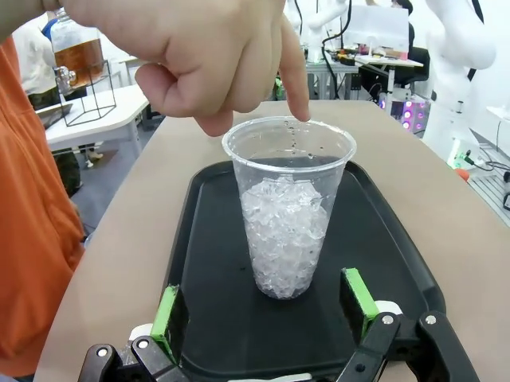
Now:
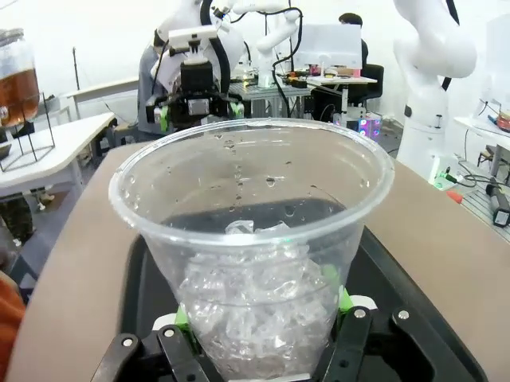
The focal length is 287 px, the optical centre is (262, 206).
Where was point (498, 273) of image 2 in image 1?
[481, 235]
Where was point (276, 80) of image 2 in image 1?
[325, 56]
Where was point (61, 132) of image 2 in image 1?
[122, 94]
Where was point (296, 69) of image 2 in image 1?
[345, 47]
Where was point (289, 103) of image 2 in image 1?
[337, 78]
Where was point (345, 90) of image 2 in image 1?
[391, 71]
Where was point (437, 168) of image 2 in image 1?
[457, 149]
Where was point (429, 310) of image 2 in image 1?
[408, 244]
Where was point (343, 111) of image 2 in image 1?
[389, 91]
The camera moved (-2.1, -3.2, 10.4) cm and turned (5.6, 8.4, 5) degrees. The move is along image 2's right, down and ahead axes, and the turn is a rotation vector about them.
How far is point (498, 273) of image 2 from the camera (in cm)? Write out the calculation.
Same point in image 1: (481, 235)
Lens distortion: too large to triangulate
Depth by eye ~ 25.8 cm
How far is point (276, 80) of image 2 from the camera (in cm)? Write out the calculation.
Same point in image 1: (325, 56)
Lens distortion: too large to triangulate
Depth by eye ~ 216.9 cm
